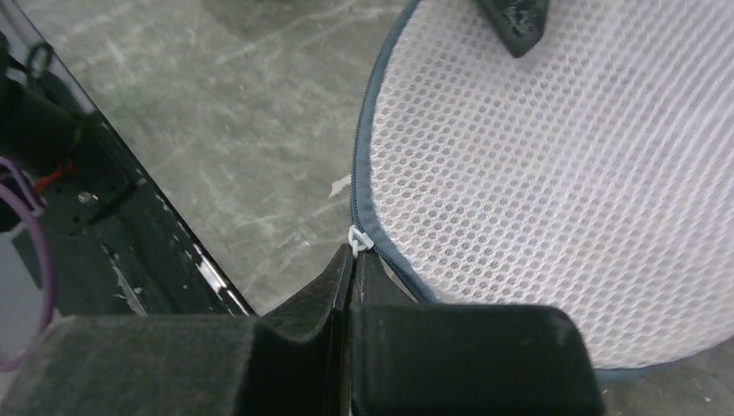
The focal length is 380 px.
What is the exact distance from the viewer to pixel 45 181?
13.61 inches

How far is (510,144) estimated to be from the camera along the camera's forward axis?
5.24 inches

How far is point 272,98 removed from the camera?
35.0 centimetres

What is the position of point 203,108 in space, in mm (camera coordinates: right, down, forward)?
(-164, -94, 359)

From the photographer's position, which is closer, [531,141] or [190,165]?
[531,141]

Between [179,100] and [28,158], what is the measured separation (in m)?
0.135

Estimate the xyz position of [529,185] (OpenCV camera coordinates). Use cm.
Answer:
(5.4, -0.7, 13.1)

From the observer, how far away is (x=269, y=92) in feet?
1.158

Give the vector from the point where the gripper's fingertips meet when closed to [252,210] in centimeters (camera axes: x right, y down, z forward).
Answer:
(-9.6, -1.6, 16.5)

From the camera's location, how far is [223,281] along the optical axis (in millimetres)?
296

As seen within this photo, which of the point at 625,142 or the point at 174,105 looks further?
the point at 174,105

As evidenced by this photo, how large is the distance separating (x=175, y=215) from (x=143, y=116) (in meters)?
0.120

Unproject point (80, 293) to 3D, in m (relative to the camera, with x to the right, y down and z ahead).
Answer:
(-0.243, 0.072, 0.307)

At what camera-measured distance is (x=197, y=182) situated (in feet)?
1.089

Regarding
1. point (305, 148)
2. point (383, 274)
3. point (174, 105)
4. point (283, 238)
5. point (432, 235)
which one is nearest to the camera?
point (383, 274)

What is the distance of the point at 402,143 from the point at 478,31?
0.053 m

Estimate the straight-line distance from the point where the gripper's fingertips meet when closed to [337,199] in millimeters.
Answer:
159

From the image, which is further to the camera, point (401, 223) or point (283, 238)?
point (283, 238)

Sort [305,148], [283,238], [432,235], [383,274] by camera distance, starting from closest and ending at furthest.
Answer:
1. [383,274]
2. [432,235]
3. [283,238]
4. [305,148]

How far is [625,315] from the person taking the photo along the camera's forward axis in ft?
0.423

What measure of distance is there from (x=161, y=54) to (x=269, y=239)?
0.828ft

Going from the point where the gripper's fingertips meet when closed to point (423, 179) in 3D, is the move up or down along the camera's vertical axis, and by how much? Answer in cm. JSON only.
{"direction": "up", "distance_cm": 2.8}

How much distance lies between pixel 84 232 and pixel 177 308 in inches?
4.80

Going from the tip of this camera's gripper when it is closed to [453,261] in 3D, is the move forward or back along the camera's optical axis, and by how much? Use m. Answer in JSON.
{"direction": "back", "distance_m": 0.023}

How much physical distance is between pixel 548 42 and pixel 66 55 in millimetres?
511

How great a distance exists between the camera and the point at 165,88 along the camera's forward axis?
0.376 metres

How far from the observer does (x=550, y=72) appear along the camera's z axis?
0.137 meters
